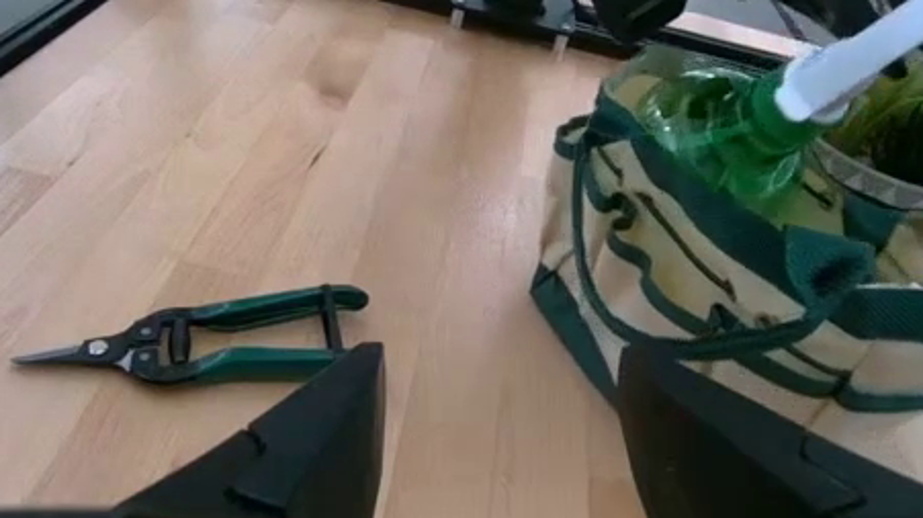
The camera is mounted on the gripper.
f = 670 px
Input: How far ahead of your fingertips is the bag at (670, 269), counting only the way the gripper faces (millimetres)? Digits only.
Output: 170
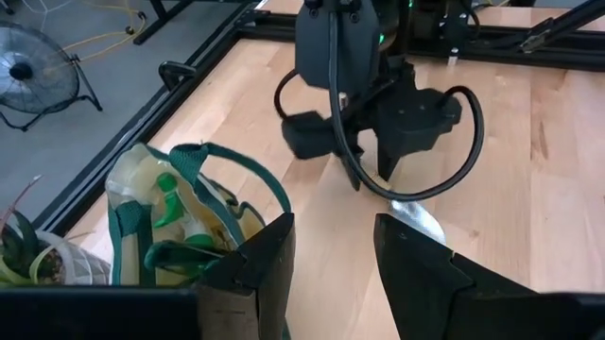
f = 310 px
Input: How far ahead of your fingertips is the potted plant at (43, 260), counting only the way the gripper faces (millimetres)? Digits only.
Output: 83
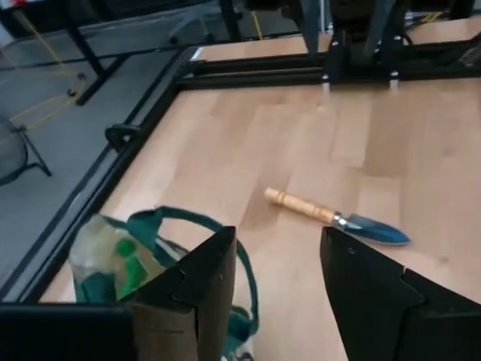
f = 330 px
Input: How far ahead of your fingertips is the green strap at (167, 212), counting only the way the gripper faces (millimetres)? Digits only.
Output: 152
